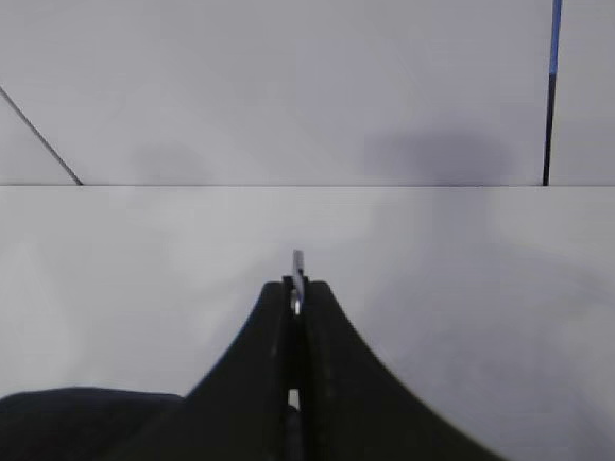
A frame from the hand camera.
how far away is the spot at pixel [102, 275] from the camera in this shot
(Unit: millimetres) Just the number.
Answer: 412
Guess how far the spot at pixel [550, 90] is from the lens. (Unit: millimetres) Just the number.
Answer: 291
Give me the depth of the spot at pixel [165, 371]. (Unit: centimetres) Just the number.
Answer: 34.2
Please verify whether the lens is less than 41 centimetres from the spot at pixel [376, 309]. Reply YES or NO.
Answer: YES
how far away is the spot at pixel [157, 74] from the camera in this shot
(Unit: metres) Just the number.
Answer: 0.357
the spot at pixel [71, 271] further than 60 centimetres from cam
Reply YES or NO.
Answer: NO
